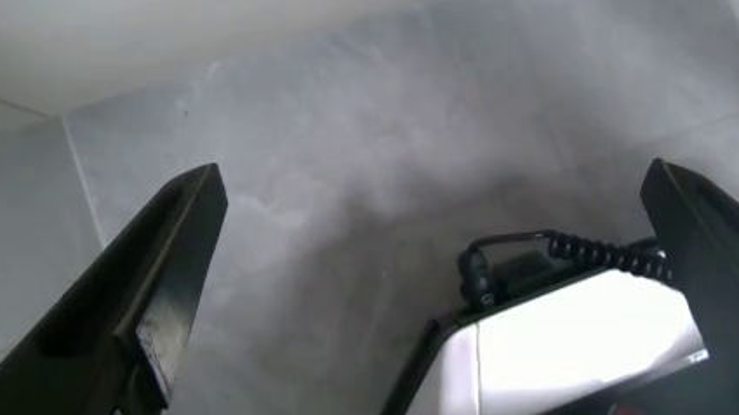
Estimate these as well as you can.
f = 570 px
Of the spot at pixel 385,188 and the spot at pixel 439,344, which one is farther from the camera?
the spot at pixel 385,188
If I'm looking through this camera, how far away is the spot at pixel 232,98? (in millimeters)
681 millimeters
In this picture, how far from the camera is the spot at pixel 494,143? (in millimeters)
689 millimeters
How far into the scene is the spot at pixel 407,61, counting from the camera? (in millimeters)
689 millimeters
